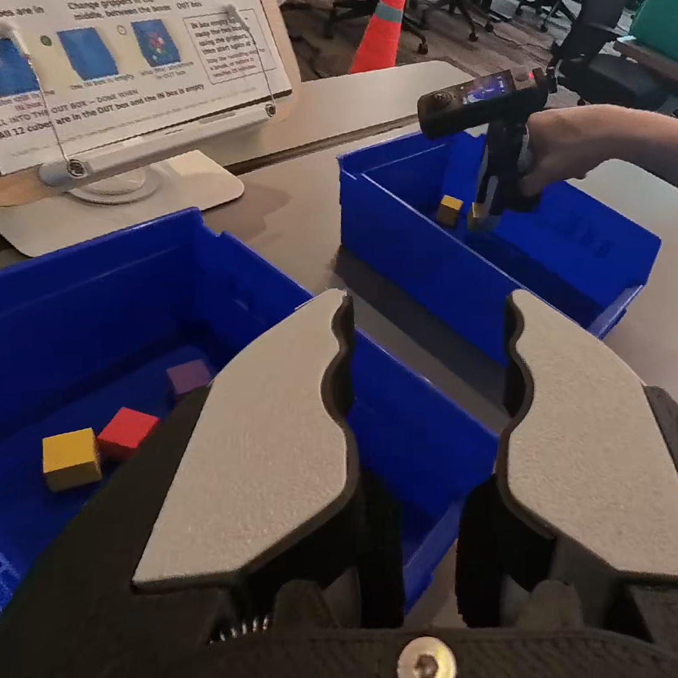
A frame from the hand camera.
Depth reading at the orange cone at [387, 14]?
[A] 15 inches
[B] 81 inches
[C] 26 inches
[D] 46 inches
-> B
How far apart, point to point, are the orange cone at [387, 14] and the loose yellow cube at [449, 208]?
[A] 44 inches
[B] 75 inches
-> B
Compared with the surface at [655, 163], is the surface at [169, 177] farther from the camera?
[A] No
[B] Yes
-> B
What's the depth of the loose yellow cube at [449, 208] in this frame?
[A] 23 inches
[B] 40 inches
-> A
